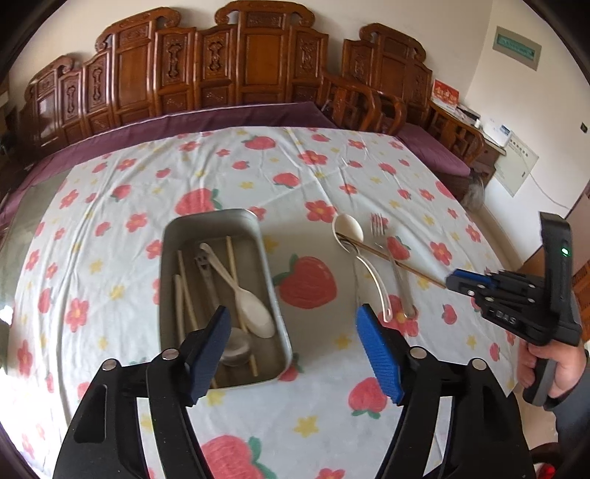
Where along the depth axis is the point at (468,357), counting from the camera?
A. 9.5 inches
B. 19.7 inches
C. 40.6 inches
A. 9.5 inches
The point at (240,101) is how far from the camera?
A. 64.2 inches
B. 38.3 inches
B. 38.3 inches
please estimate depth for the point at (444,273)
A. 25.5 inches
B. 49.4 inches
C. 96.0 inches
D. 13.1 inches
D. 13.1 inches
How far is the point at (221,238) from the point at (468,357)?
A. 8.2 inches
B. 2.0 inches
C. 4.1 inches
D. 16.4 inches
D. 16.4 inches
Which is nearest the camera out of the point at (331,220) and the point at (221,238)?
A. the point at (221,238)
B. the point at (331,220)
A. the point at (221,238)
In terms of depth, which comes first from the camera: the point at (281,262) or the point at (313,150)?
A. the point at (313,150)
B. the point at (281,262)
B. the point at (281,262)
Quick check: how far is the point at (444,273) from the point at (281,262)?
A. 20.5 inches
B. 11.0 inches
B. 11.0 inches
